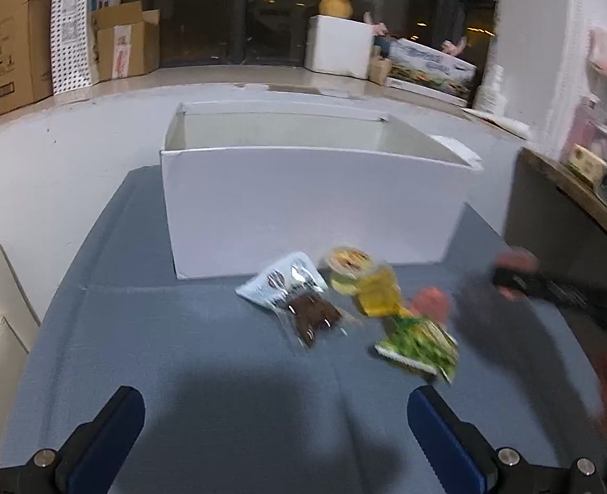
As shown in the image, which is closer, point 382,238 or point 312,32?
point 382,238

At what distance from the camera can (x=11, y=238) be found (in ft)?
1.594

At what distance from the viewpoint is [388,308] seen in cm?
25.7

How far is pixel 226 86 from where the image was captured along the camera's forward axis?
1.534 ft

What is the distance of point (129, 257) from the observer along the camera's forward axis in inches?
11.19

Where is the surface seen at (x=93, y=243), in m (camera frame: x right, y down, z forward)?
(-0.227, -0.011, 0.297)

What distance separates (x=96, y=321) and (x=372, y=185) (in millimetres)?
253

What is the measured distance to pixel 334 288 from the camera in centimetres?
28.4

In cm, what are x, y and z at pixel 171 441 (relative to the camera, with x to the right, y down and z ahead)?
(-7.9, 11.4, 15.4)

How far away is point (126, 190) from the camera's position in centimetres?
40.0

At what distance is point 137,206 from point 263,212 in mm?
210

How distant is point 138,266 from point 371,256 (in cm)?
22.5

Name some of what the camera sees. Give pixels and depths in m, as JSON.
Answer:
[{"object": "white open box", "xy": [316, 206], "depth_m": 0.259}, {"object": "dark snack pouch", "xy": [300, 305], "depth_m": 0.249}, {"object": "pink cup", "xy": [430, 302], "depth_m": 0.247}, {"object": "green packet", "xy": [420, 349], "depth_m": 0.209}]

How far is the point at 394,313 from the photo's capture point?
259 mm

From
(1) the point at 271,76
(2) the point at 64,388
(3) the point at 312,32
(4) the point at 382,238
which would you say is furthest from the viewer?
(3) the point at 312,32

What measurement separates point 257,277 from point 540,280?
0.224 metres

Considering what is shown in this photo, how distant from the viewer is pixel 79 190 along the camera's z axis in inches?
19.24

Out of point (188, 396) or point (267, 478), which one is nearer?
point (267, 478)
